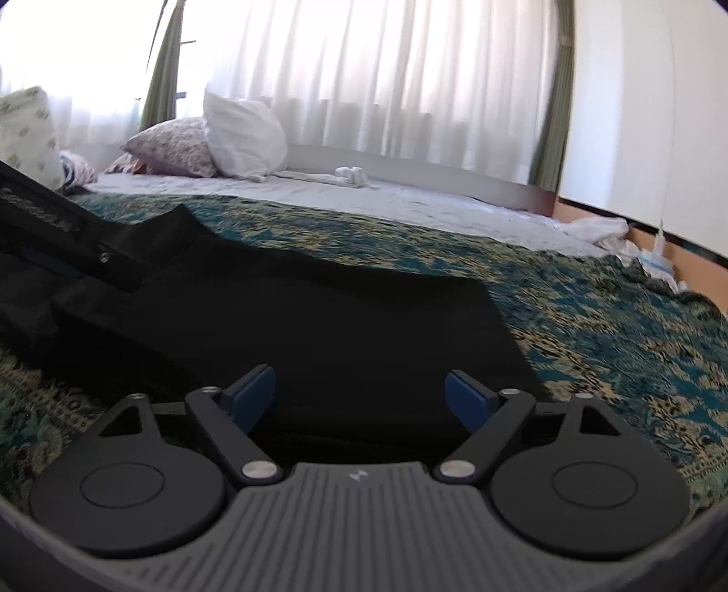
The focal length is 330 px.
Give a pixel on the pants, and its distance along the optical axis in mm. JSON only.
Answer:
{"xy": [319, 319], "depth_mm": 235}

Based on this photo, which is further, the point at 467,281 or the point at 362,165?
the point at 362,165

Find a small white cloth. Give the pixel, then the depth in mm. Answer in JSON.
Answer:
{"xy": [351, 176], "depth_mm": 1279}

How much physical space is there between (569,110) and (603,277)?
139.5 centimetres

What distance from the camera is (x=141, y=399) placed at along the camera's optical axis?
7.7cm

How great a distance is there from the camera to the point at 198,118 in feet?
3.785

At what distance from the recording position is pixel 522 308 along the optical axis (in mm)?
329

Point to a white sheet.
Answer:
(364, 196)

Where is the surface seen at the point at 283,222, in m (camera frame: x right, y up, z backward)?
(-0.122, 0.108, -0.522)

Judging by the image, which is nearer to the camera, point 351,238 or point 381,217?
point 351,238

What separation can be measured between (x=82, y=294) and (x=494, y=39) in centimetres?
202.8

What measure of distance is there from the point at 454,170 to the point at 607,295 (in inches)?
55.38

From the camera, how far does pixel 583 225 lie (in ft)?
3.108

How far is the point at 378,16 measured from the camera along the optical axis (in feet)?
4.427

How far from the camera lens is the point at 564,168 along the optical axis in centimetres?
144.0

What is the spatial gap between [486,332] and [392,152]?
157.5 cm

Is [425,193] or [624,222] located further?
[425,193]

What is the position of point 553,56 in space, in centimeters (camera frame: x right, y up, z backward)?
(109.4, 132.5, -135.6)

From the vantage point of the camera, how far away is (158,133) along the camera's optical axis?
1015mm

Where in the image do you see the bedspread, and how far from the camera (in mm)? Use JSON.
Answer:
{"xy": [592, 328], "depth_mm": 301}

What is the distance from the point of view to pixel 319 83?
1.515 meters
